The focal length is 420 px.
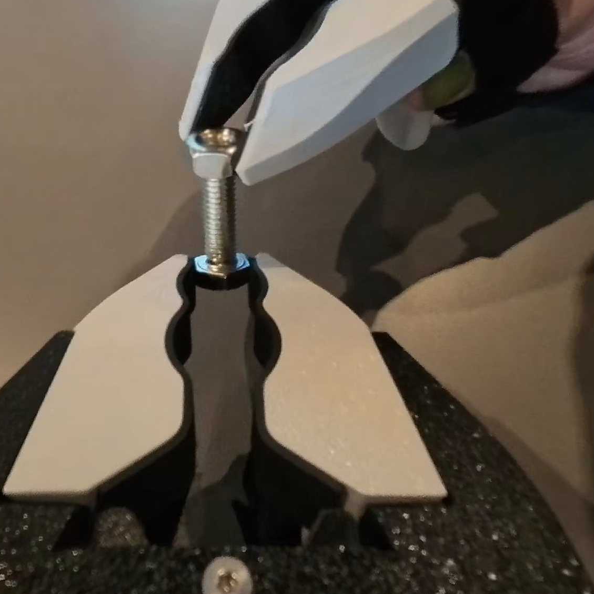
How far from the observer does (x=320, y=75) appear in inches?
3.79

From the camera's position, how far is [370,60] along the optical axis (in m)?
0.095

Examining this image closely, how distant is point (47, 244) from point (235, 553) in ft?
0.562

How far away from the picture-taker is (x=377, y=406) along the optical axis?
8.2 centimetres

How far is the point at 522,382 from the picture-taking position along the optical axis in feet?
0.553

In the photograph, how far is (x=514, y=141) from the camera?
223 millimetres

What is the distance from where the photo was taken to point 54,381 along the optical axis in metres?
0.074

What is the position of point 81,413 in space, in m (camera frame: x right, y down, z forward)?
(-0.039, 0.021, 0.070)

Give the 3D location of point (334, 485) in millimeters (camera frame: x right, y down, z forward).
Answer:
(4, 29, 67)

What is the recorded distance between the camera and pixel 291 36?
0.122 meters

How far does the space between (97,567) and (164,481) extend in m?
0.021

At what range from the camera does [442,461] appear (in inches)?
2.91

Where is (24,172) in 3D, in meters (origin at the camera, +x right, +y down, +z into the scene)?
(-0.139, -0.063, 0.191)

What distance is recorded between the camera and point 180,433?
0.070 m
